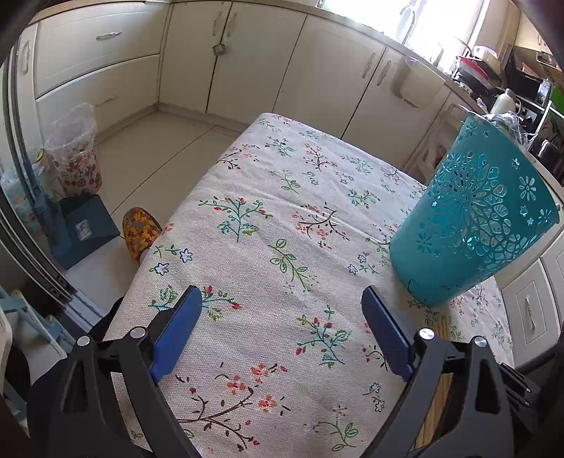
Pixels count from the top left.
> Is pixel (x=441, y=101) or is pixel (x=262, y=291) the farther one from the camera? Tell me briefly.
Pixel (x=441, y=101) is deeper.
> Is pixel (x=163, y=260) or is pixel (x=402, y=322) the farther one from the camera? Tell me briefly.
Pixel (x=163, y=260) is deeper.
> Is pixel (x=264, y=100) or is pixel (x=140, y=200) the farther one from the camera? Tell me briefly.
Pixel (x=264, y=100) is deeper.
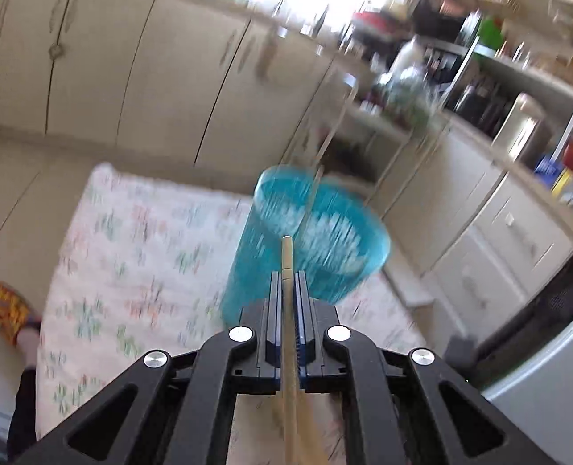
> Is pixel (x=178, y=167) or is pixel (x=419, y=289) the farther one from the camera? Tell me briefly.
Pixel (x=178, y=167) is deeper.
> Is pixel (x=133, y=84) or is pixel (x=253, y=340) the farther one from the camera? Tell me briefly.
Pixel (x=133, y=84) is deeper.
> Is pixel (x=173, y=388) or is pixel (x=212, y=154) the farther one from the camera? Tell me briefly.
Pixel (x=212, y=154) is deeper.
